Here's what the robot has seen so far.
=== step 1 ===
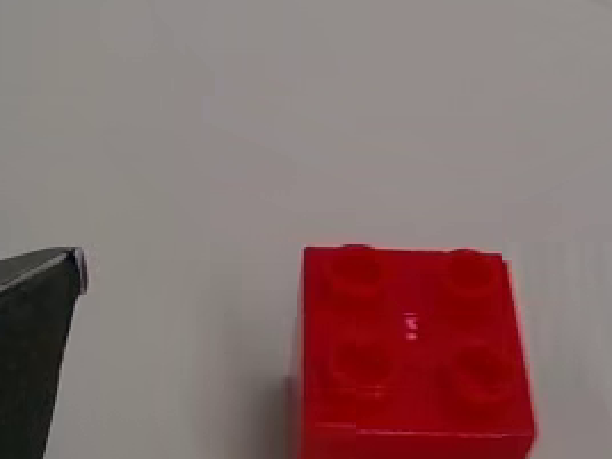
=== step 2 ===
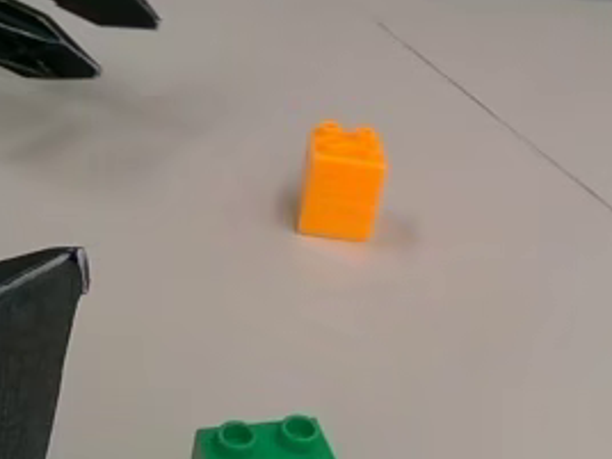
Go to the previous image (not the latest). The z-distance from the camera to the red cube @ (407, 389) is 0.125 m.
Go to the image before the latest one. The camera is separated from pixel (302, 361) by 0.128 m.
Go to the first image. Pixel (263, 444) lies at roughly 0.157 m from the camera.
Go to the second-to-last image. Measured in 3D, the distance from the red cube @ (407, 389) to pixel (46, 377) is 0.052 m.
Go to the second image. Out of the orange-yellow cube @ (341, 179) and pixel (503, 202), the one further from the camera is pixel (503, 202).
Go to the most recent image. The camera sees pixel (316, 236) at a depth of 0.379 m.
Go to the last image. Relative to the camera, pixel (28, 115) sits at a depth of 0.429 m.
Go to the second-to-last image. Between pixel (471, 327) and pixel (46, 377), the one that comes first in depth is pixel (46, 377).
